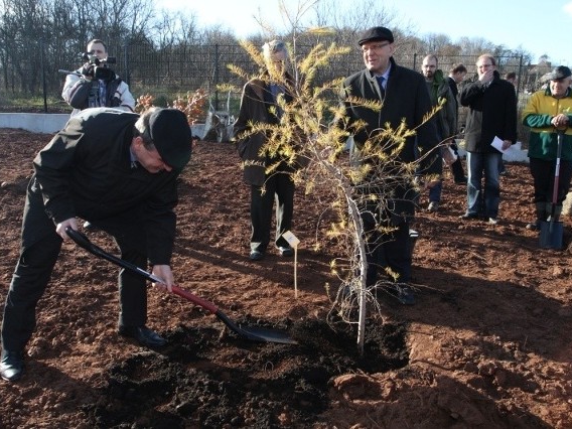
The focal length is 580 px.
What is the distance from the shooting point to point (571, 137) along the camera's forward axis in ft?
20.0

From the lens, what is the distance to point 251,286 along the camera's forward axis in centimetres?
471

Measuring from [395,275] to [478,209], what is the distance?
3.93 metres

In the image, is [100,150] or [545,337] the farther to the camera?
[545,337]

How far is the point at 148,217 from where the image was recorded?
11.4ft

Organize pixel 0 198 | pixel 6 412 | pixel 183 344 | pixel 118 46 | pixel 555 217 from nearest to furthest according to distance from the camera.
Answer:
pixel 6 412 < pixel 183 344 < pixel 555 217 < pixel 0 198 < pixel 118 46

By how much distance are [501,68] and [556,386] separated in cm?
1096

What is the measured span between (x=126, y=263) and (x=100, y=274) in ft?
5.33

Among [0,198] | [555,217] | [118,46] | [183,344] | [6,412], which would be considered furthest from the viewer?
[118,46]

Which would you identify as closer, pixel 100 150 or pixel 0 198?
pixel 100 150

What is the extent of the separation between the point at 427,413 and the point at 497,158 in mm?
4406

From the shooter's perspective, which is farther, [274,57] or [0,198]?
[0,198]

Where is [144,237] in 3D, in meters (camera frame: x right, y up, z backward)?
(-0.87, -0.14, -3.56)

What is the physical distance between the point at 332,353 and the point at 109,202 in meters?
1.64

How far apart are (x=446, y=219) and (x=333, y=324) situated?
339cm

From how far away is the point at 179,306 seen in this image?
432cm

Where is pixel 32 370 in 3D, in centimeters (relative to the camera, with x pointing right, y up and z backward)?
(-148, -91, -337)

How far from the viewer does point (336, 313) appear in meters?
4.17

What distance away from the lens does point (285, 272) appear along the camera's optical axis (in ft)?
16.4

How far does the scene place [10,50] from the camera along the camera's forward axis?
16408 millimetres

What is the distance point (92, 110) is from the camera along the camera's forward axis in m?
3.27

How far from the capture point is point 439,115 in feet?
22.9

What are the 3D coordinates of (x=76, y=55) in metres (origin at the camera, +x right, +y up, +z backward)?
(-6.26, 4.73, -17.18)
